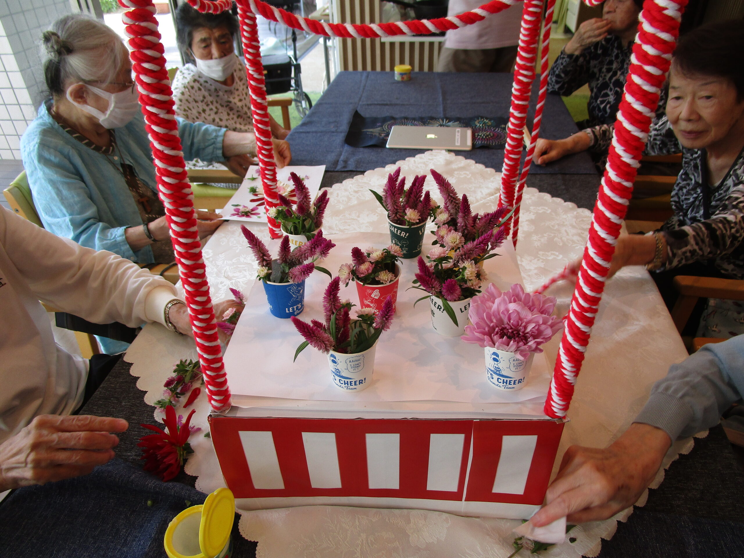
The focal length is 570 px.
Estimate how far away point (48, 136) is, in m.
1.31
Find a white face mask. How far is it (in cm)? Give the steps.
Location: (116, 107)
Edges: (68, 100), (141, 110)
Apparent span = sqrt((141 - 68)**2 + (110 - 100)**2) = 74 px
True span ~ 17.0 cm
Distance from the camera = focal length * true span / apparent span = 570 * 17.0 / 74 = 130.9 cm
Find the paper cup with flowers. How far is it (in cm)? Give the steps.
Location: (457, 259)
Edges: (443, 335), (466, 196)
Apparent span = sqrt((466 - 443)**2 + (335 - 196)**2) = 141 px
True span ~ 21.3 cm
Distance from the camera = focal length * true span / apparent span = 570 * 21.3 / 141 = 86.1 cm
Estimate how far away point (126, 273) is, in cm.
111.6
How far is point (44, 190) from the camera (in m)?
1.31
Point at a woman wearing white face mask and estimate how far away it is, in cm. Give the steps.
Location: (108, 149)
Edges: (52, 26), (159, 262)
Apparent span = sqrt((159 - 52)**2 + (262 - 26)**2) = 259 px
True span ~ 61.1 cm
Distance from the camera = focal length * true span / apparent span = 570 * 61.1 / 259 = 134.5 cm
